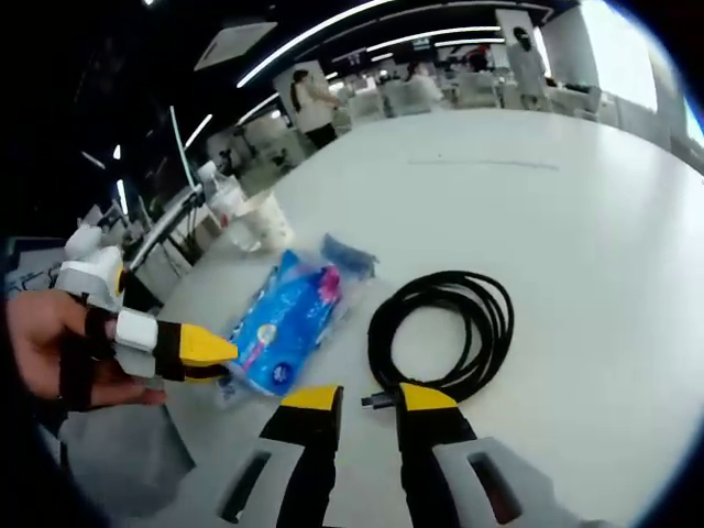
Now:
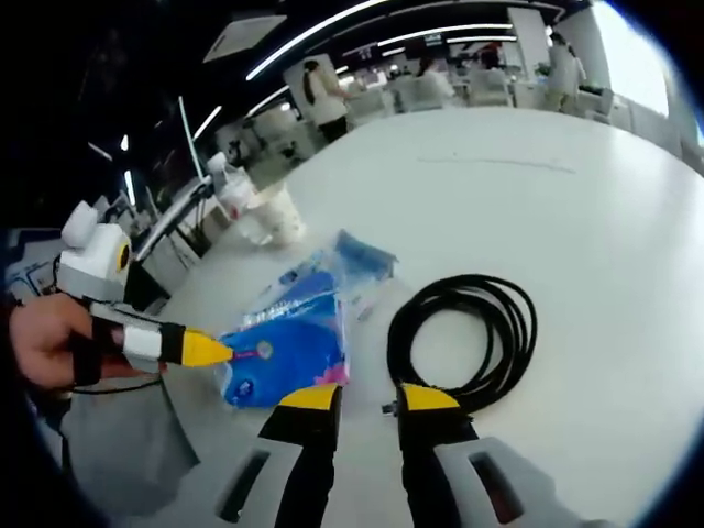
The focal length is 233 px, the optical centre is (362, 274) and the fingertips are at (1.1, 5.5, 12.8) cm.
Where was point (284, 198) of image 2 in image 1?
[271, 204]
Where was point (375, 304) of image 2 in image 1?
[357, 303]
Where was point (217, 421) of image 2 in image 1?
[211, 423]
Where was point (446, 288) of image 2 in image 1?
[427, 285]
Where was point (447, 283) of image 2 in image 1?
[428, 280]
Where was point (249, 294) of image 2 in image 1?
[239, 299]
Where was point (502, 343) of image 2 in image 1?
[480, 337]
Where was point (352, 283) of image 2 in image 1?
[336, 284]
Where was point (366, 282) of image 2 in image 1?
[349, 282]
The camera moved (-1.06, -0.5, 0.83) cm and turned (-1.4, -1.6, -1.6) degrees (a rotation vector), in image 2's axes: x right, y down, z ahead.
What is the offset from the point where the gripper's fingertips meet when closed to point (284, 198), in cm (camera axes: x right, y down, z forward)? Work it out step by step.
Same point in image 1: (271, 204)
Lens distortion: small
Corrected for the turn = (271, 204) rotated by (1.4, 1.6, 1.6) degrees = (280, 196)
Disparity in x = 280 − 284 = -4 px, too small to triangulate
Estimated depth ≈ 29.8 cm
Right of the camera ≈ -10.8 cm
Down from the camera ≈ -10.5 cm
From the fingertips = (right, down, depth) − fingertips = (-10.8, -10.5, 29.8) − (1.1, 5.5, 12.8) = (-11.9, -16.0, 17.0) cm
Between the fingers? no
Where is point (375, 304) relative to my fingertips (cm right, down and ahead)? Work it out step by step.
Same point in image 1: (357, 303)
Lens distortion: too large to triangulate
Estimated depth ≈ 20.9 cm
Right of the camera = (x − centre x) × depth ÷ focal length = (375 − 362) × 20.9 ÷ 233 = 1.2 cm
Down from the camera = (y − centre y) × depth ÷ focal length = (304 − 274) × 20.9 ÷ 233 = 2.7 cm
From the fingertips = (right, down, depth) − fingertips = (1.2, 2.7, 20.9) − (1.1, 5.5, 12.8) = (0.1, -2.8, 8.1) cm
Between the fingers? no
